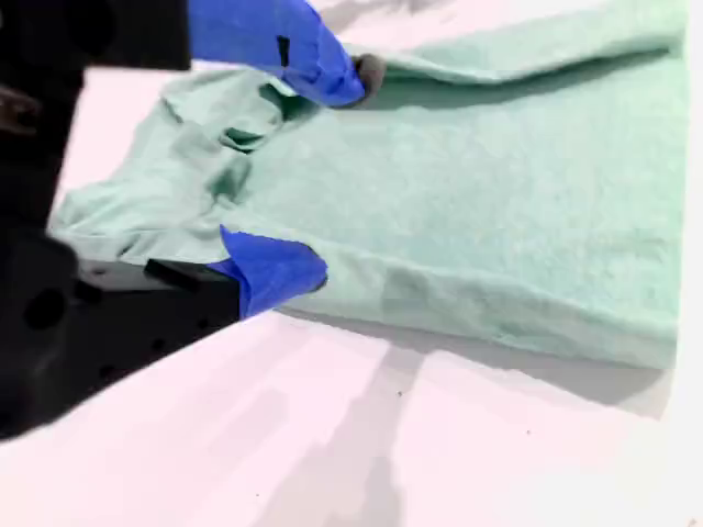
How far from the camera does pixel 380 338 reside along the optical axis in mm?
181

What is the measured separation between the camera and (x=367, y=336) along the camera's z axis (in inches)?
7.23

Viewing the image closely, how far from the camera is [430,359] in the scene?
16.8 centimetres

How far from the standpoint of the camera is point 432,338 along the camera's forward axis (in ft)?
0.571

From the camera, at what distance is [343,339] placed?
18.7 centimetres

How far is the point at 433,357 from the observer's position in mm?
169

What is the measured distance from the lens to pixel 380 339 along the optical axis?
181 millimetres
